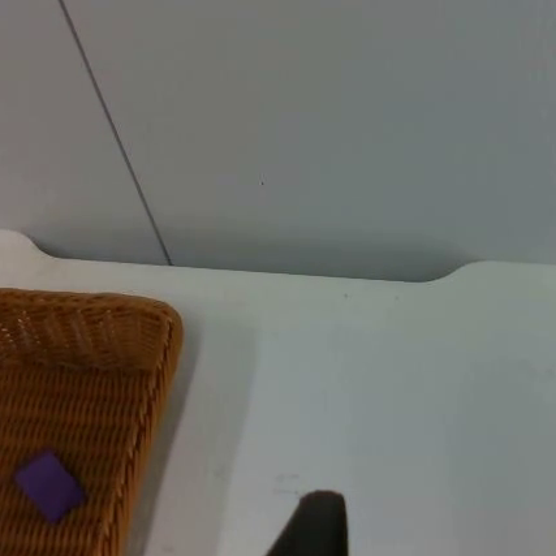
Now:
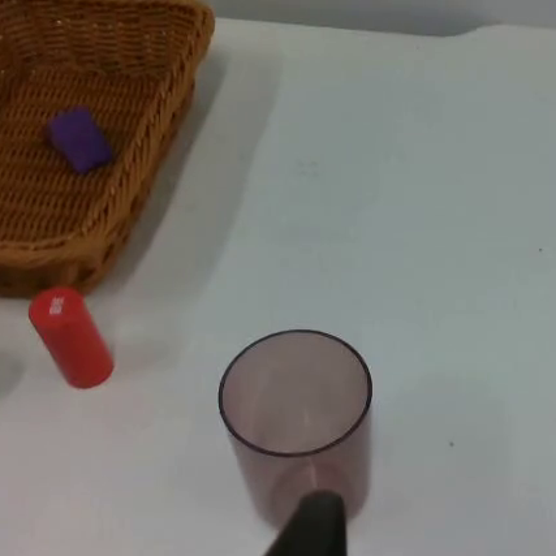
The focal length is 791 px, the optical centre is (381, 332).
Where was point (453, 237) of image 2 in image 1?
out of view
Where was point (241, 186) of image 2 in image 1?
[222, 519]
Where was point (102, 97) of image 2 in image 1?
[72, 401]
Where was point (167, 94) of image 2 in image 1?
[136, 446]
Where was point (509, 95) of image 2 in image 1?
[497, 362]
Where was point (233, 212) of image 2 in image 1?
out of view
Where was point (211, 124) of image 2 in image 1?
[187, 427]
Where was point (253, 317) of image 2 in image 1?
out of view
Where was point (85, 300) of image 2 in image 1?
out of view
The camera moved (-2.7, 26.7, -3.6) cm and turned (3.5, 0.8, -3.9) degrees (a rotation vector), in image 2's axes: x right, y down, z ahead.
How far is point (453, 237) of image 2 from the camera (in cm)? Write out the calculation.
Same point in image 1: out of view, so can't triangulate
Depth by eye ≈ 55.4 cm
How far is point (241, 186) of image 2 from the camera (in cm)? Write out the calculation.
Same point in image 1: (222, 519)
Lens distortion: small
With the camera's turn undone = (222, 519) rotated by (-3.5, -0.8, 3.9) degrees = (194, 560)
Parallax in y = 560 - 186 = 374 px
Pixels from centre = 560 - 332 = 228 px
Depth = (focal length × move down - pixels from centre × move ahead) / parallax = (791 × 26.7 - 228 × (-3.6)) / 374 = (21119.7 - (-820.8)) / 374 = 21940.5 / 374 = 58.7 cm
